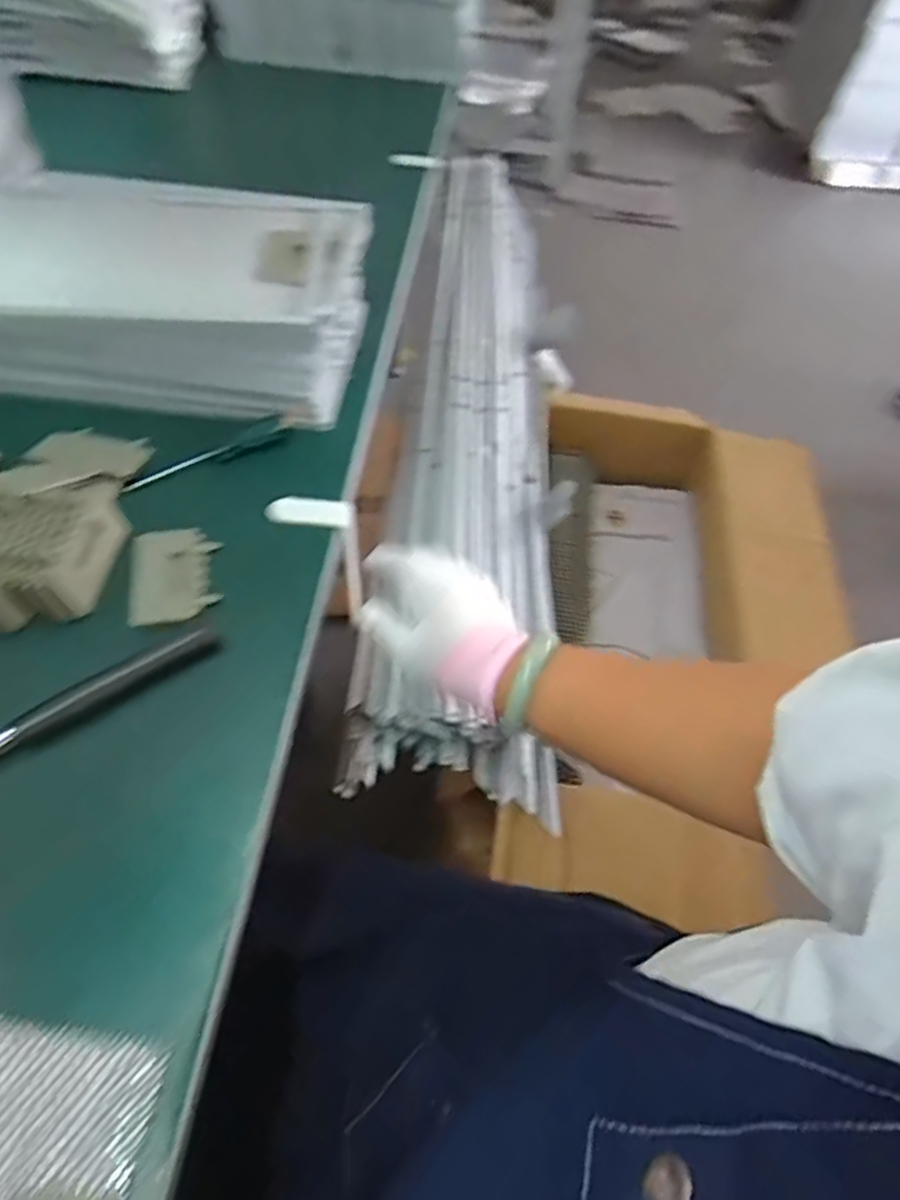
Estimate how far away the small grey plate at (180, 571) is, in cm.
50.3
